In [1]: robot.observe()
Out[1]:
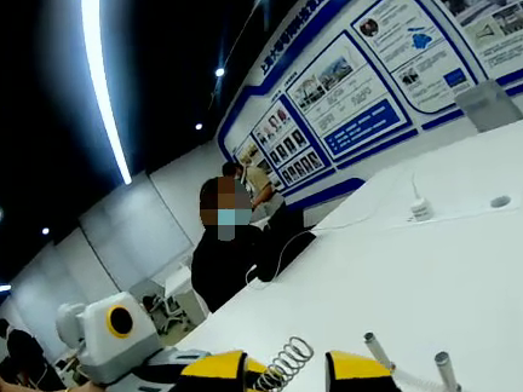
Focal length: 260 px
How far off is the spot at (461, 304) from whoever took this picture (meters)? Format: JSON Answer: {"estimate_m": 0.20}
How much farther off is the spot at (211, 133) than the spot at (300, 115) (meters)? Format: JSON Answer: {"estimate_m": 2.16}
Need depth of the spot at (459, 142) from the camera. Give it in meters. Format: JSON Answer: {"estimate_m": 0.76}
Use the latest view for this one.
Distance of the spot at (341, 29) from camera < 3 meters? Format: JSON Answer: {"estimate": true}
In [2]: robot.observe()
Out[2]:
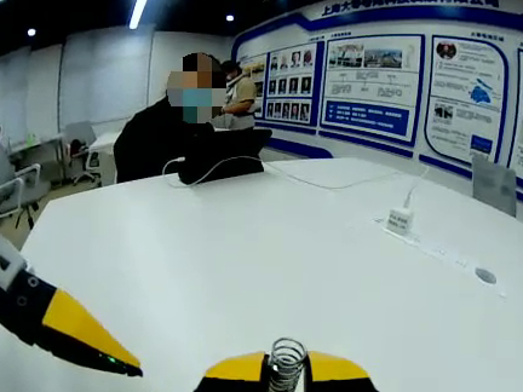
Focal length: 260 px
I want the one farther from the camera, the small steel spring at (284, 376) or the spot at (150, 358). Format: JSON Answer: {"estimate": "spot at (150, 358)"}
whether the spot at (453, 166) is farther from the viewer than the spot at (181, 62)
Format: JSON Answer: {"estimate": false}
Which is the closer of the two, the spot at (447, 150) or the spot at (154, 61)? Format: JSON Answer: {"estimate": "spot at (447, 150)"}
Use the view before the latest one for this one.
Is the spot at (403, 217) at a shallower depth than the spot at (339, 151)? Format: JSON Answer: {"estimate": true}
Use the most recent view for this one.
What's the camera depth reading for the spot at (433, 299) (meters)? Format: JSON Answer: {"estimate_m": 0.22}
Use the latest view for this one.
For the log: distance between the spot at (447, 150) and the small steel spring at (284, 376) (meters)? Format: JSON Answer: {"estimate_m": 2.21}
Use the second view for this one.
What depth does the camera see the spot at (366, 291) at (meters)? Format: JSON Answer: {"estimate_m": 0.24}
